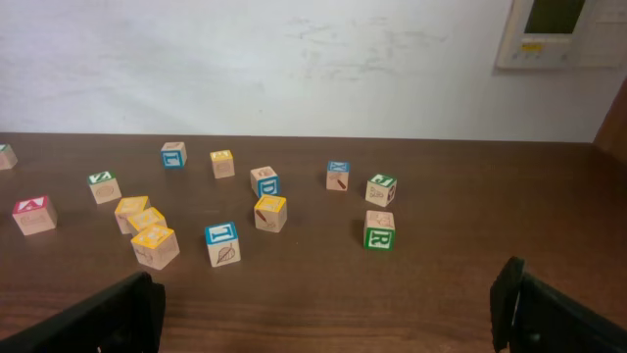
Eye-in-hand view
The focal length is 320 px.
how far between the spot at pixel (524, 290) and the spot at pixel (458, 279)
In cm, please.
I'd say 27 centimetres.

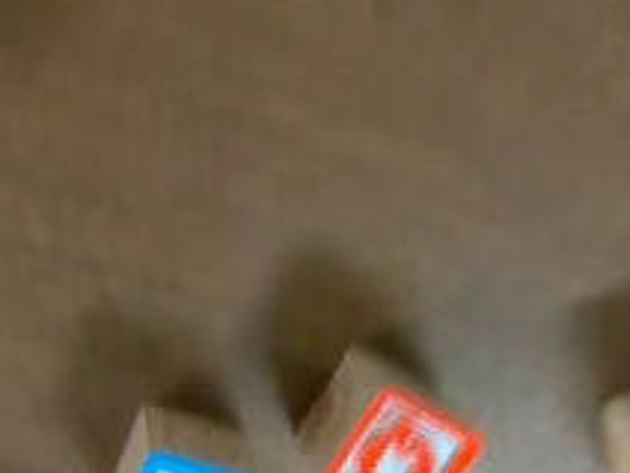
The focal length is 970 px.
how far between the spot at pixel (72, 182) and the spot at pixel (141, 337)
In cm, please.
I'd say 4 centimetres.

